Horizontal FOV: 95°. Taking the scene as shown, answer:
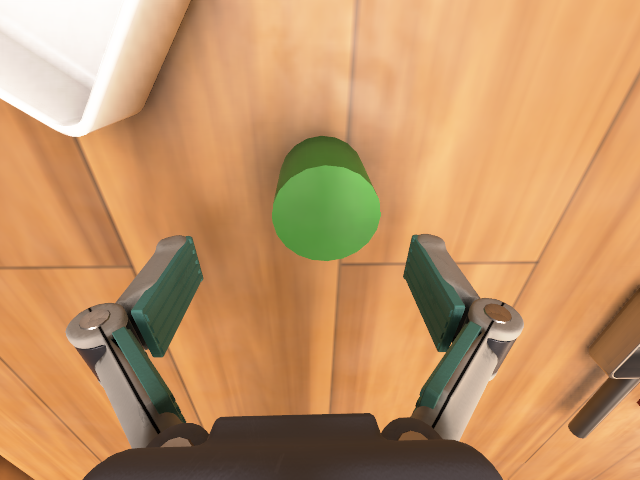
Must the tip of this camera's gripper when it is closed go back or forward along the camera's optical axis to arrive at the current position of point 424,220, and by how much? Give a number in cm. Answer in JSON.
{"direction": "forward", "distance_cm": 4.8}

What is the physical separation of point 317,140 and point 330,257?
0.194ft

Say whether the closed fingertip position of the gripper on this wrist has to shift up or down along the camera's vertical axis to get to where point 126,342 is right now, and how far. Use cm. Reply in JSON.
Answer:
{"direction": "down", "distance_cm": 2.1}

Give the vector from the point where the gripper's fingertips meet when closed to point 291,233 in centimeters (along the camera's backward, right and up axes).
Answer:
(0.3, -0.6, 1.0)

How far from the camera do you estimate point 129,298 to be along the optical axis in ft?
0.312

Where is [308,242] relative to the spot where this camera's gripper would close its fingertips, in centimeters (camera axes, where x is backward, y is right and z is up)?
(0.0, 0.2, 0.6)

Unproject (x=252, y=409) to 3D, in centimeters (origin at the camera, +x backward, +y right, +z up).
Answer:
(-30.5, -7.0, -17.7)

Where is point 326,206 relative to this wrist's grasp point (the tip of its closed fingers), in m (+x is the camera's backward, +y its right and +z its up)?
(0.010, 0.010, 0.022)

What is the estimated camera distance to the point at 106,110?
108 millimetres

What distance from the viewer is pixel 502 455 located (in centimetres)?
39.5

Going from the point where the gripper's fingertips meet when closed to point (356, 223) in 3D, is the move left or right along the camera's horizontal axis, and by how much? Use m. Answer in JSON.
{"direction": "right", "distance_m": 0.024}

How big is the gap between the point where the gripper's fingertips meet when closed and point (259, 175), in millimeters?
58

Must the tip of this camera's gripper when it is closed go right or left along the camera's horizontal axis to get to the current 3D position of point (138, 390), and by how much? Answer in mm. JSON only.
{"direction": "left", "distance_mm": 36}

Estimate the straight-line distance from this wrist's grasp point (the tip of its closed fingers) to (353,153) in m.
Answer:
0.057

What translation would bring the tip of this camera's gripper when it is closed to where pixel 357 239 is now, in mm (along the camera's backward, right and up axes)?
(0, 25, 8)

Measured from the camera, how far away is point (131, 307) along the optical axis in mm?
96

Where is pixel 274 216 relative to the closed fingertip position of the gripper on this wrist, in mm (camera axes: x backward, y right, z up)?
(8, -12, 18)

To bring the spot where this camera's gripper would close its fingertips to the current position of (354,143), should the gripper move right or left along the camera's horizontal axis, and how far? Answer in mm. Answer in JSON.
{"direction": "right", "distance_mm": 26}

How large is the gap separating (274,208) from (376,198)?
0.044 meters

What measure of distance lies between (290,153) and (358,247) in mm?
60
